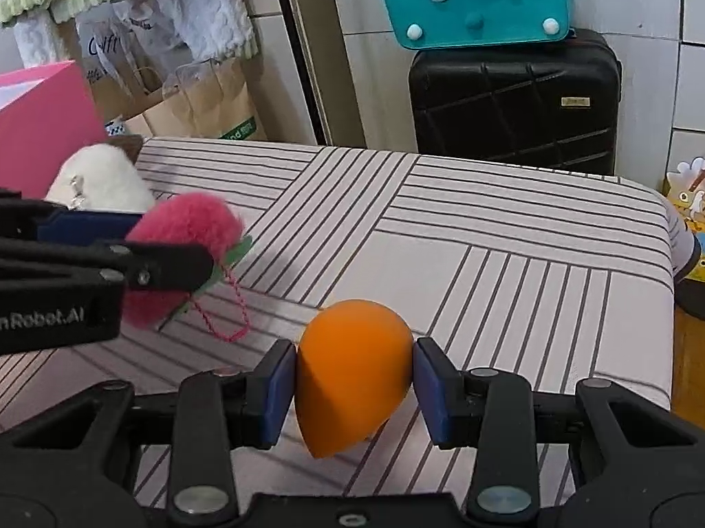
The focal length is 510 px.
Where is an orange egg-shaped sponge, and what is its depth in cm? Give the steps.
Location: (355, 348)
Endpoints: (350, 446), (356, 300)
Span in the image = √((356 − 350)² + (446 − 300)²) = 146 px
True span ≈ 4.6 cm
Depth = focal length × true span ÷ span in the image = 510 × 4.6 ÷ 146 = 16.1 cm
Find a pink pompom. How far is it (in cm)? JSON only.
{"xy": [198, 217], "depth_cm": 19.5}
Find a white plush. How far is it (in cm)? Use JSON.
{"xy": [99, 177], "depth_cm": 24.4}
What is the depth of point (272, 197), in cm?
30.6
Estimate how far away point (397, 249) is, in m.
0.25
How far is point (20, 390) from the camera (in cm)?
21.4
